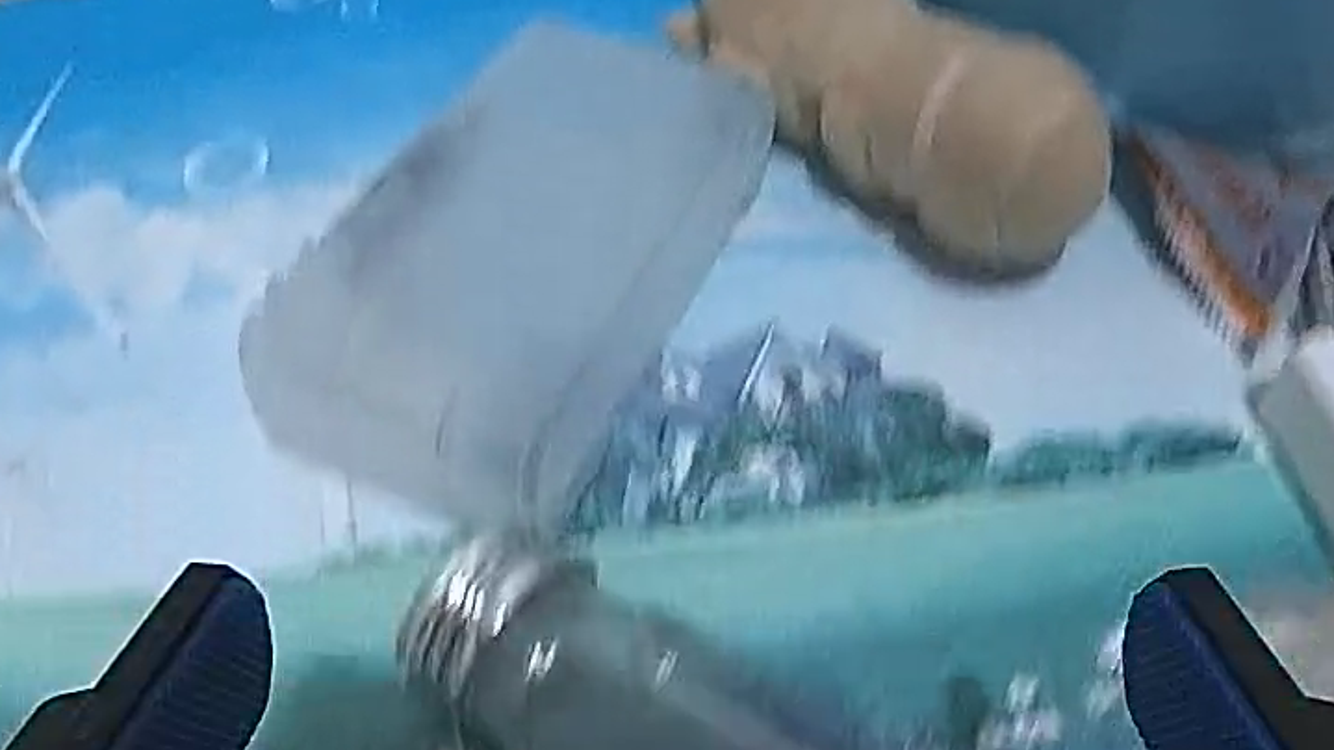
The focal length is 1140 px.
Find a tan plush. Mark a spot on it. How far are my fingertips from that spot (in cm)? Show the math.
Where the fingertips would meet: at (686, 555), depth ≈ 13.1 cm
Tan plush: at (958, 129), depth ≈ 21.4 cm
Ahead = object depth - fingertip depth = 21.4 - 13.1 = 8.3 cm
Right of the fingertips ≈ 5.2 cm
Down from the fingertips ≈ -6.0 cm
Straight-line distance = √(ahead² + right² + down²) = √(8.3² + 5.2² + (-6.0)²) = 11.5 cm
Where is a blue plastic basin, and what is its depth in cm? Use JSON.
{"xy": [1225, 2], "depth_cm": 21.9}
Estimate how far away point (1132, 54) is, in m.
0.240
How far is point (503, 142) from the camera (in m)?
0.218
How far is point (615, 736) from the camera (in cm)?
13.3
